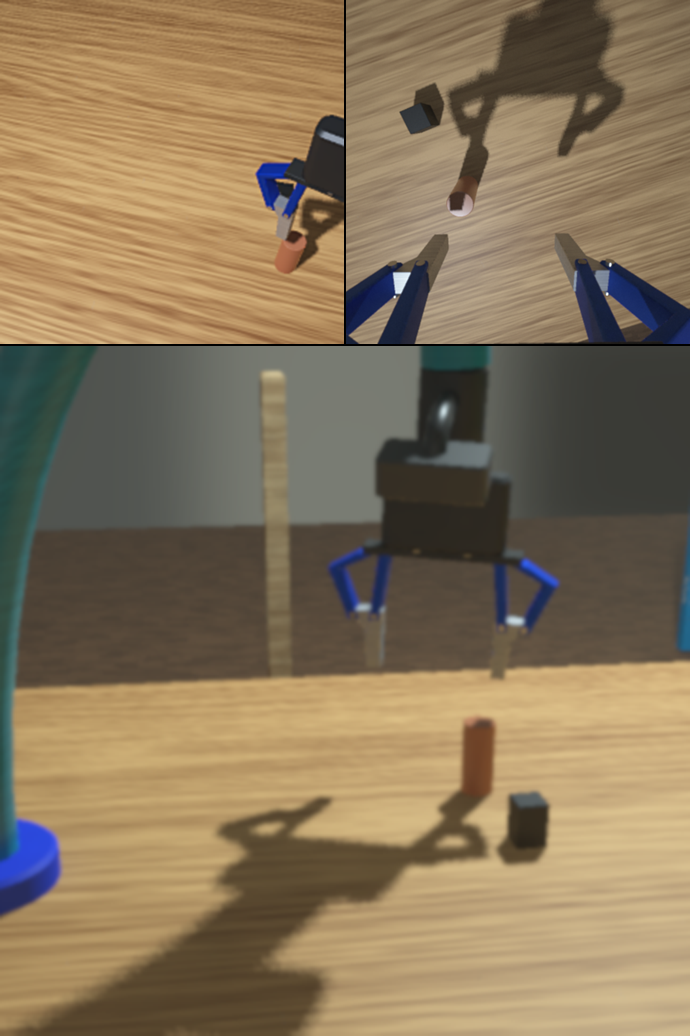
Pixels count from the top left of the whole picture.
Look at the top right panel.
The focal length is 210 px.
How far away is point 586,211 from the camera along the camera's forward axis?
0.806ft

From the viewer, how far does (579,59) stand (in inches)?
8.13

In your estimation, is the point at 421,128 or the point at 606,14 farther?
the point at 606,14

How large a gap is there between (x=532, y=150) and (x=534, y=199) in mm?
55

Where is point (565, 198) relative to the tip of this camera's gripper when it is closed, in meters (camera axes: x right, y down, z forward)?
(0.065, -0.021, 0.087)

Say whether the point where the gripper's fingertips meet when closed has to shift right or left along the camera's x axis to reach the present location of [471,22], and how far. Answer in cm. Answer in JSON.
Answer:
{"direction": "left", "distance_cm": 3.1}

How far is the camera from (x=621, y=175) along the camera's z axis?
240 mm

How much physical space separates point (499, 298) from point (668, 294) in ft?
0.725

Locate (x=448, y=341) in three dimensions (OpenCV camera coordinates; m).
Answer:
(-0.090, 0.220, 0.268)

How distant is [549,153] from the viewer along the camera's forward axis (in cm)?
22.5

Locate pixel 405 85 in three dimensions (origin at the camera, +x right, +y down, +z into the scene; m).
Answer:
(-0.107, -0.083, 0.193)

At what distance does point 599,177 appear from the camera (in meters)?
0.238

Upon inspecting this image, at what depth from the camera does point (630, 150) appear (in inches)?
9.22

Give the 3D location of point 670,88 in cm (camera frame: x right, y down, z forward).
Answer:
(15.4, -8.5, 22.4)

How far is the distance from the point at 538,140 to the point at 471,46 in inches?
4.28

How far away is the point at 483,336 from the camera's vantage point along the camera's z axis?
10.69 inches

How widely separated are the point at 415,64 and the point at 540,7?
12.6 cm

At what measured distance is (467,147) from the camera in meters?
0.213

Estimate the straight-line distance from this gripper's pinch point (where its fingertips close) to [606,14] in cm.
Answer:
22.3

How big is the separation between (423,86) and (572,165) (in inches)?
6.69

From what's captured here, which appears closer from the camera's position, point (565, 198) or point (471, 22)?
point (471, 22)

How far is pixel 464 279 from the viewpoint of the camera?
0.816 ft

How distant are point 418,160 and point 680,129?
278mm
